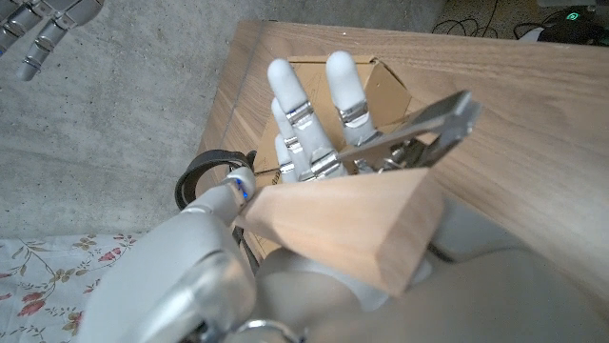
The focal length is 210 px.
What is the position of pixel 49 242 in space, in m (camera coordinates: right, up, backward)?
(-0.739, -0.179, -0.626)

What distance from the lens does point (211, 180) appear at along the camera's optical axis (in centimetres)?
63.5

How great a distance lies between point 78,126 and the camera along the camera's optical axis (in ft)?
2.060

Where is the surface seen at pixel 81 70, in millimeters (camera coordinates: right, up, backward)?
(-595, 264, -577)

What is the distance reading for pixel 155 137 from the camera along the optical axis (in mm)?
738

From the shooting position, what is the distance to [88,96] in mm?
608

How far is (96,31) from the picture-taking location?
1.825ft

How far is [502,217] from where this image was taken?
0.144 m

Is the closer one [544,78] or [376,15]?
[544,78]

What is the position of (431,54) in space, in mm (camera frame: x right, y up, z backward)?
(125, 106, -201)

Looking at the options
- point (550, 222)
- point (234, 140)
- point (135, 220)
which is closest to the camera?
point (550, 222)

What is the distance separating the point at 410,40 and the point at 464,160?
0.131 m

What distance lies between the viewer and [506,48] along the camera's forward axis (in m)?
0.160

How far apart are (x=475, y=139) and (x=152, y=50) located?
800 millimetres

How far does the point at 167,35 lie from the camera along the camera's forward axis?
628 millimetres

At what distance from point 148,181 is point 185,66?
1.352 ft

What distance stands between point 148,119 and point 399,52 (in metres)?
0.774

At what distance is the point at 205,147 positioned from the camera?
755 mm

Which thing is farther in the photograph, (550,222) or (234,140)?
(234,140)

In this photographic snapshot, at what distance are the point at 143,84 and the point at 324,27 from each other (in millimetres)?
609

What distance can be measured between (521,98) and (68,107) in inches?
36.79

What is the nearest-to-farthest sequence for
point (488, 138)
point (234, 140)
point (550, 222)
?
point (550, 222), point (488, 138), point (234, 140)
